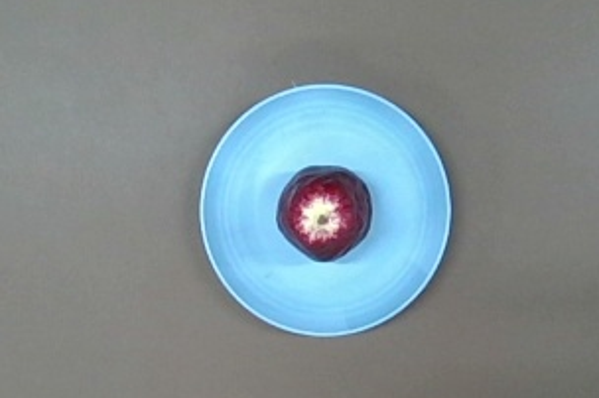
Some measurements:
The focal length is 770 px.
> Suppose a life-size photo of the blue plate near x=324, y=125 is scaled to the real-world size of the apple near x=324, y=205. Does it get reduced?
Yes.
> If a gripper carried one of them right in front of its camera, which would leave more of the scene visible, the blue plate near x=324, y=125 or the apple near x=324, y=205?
The apple.
